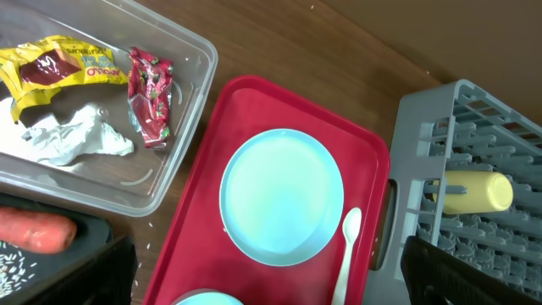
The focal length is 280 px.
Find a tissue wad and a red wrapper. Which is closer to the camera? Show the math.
Tissue wad: pixel (72, 139), depth ≈ 28.5 cm
Red wrapper: pixel (152, 97), depth ≈ 32.6 cm
Depths: 28.5 < 32.6
Closer to the camera: tissue wad
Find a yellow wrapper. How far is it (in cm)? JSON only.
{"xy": [58, 69], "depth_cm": 26.9}
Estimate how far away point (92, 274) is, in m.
0.073
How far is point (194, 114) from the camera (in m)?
0.274
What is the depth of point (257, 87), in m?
0.392
